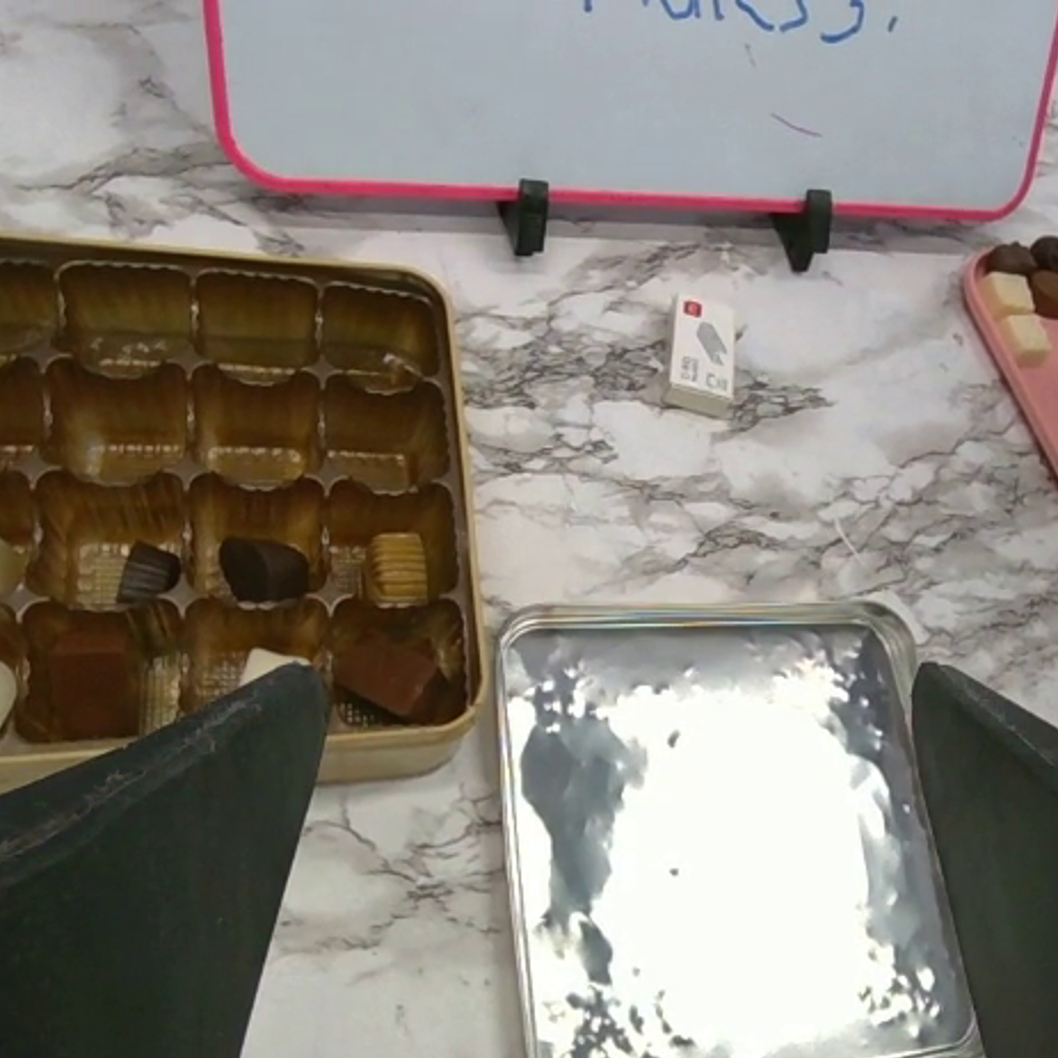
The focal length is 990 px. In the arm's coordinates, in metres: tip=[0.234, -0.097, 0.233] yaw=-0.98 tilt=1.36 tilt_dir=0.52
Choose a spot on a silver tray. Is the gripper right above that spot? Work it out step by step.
Silver tray: pixel (730, 912)
Going straight down, the gripper lands at: (433, 904)
Offset right in the image ~ 0.109 m
Offset up in the image ~ 0.001 m
Image right, in the arm's axes = (cos(yaw), sin(yaw)) = (cos(-0.98), sin(-0.98)) = (0.557, -0.830)
Image up, in the arm's axes = (-sin(yaw), cos(yaw)) = (0.830, 0.557)
Move = offset right * image right + offset up * image up = 0.109 * (0.557, -0.830) + 0.001 * (0.830, 0.557) = (0.062, -0.090) m
Target = tip + move = (0.234, -0.097) + (0.062, -0.090) = (0.296, -0.187) m
Distance to move = sqrt(0.062**2 + (-0.090)**2) = 0.109 m
Lined up (within 0.02 m)? 0.109 >= 0.02, so no
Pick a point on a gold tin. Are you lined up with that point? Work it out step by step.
Gold tin: pixel (124, 394)
Going straight down, the gripper lands at: (433, 904)
Offset right in the image ~ -0.125 m
Offset up in the image ~ 0.155 m
Image right, in the arm's axes = (cos(yaw), sin(yaw)) = (cos(-0.98), sin(-0.98)) = (0.557, -0.830)
Image up, in the arm's axes = (-sin(yaw), cos(yaw)) = (0.830, 0.557)
Move = offset right * image right + offset up * image up = -0.125 * (0.557, -0.830) + 0.155 * (0.830, 0.557) = (0.059, 0.190) m
Target = tip + move = (0.234, -0.097) + (0.059, 0.190) = (0.293, 0.093) m
Distance to move = sqrt(0.059**2 + 0.190**2) = 0.199 m
Lined up (within 0.02 m)? 0.199 >= 0.02, so no
